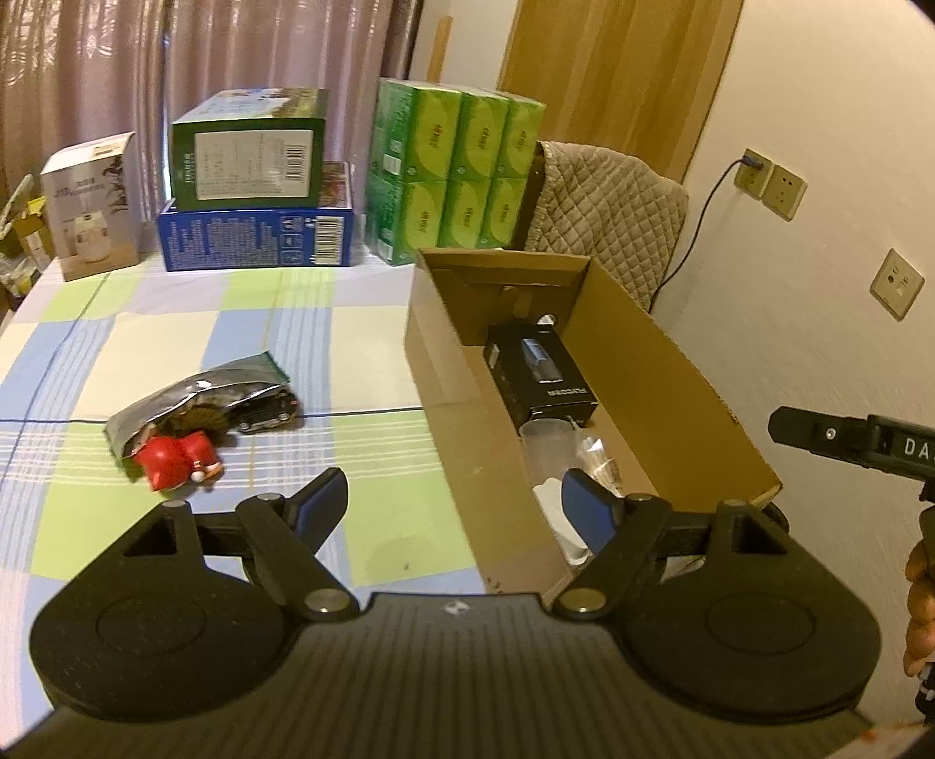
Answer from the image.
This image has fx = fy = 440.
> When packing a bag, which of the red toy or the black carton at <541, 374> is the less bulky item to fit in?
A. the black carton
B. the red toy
B
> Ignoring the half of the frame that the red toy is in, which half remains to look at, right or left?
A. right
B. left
A
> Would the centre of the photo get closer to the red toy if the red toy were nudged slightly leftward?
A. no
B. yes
A
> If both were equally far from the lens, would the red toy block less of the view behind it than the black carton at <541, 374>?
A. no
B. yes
B
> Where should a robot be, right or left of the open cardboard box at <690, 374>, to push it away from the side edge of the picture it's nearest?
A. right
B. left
A
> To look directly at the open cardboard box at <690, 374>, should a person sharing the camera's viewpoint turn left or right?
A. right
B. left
A
